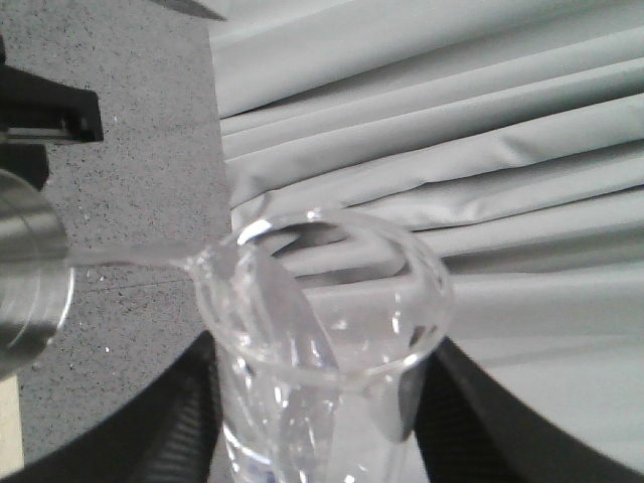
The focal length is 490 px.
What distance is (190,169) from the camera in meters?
0.56

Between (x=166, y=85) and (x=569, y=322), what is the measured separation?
499 millimetres

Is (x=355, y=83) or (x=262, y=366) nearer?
(x=262, y=366)

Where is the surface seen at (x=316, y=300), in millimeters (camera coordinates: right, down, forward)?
(-2, 17, 117)

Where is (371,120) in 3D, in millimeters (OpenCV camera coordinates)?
(53, -128, 568)

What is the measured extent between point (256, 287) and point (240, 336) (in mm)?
11

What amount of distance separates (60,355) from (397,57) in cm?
46.3

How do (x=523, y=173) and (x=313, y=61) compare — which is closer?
(x=523, y=173)

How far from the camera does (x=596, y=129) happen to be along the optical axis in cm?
49.3

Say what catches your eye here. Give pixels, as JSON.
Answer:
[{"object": "tilted glass beaker", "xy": [328, 333]}]

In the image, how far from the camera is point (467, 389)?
8.5 cm

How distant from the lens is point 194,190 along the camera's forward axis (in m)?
0.56

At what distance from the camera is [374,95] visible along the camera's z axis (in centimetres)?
57.2

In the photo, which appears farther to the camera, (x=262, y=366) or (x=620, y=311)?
(x=620, y=311)

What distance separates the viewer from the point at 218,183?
61.4cm

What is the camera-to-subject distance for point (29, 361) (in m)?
0.11

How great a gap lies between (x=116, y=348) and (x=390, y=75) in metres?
0.42

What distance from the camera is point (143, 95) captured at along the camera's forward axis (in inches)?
19.47
